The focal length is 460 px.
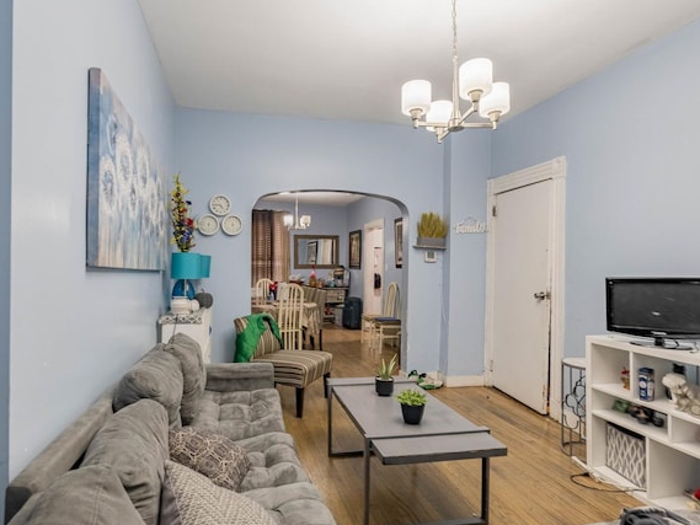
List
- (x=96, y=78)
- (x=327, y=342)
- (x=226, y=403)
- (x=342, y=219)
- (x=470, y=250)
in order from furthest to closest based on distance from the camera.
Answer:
1. (x=342, y=219)
2. (x=327, y=342)
3. (x=470, y=250)
4. (x=226, y=403)
5. (x=96, y=78)

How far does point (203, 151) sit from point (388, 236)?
12.9 ft

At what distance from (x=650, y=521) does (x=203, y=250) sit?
13.1 ft

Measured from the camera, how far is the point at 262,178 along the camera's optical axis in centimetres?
470

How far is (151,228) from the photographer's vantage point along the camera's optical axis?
9.66ft

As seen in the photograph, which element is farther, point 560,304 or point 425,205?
point 425,205

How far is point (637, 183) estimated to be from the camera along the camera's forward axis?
3.16 meters

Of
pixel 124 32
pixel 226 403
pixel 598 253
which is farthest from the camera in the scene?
pixel 598 253

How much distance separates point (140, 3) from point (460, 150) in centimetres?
334

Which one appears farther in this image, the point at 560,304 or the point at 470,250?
the point at 470,250

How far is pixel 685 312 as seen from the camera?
2.52 m

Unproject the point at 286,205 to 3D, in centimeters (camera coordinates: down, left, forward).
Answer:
(-122, 138, 986)

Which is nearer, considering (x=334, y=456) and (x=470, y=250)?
(x=334, y=456)

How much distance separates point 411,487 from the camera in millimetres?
2690

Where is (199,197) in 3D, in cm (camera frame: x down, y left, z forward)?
(-65, 149, 452)

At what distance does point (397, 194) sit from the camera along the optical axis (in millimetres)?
5050

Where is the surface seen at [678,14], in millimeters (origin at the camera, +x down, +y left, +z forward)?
(-1472, -1946, 2704)

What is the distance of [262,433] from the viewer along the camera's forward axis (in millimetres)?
2450

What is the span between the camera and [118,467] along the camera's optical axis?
113 cm

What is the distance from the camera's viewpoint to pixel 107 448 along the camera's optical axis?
122cm

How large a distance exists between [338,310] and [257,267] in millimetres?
1980

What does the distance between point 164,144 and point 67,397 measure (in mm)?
2789

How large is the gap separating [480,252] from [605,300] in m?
1.86
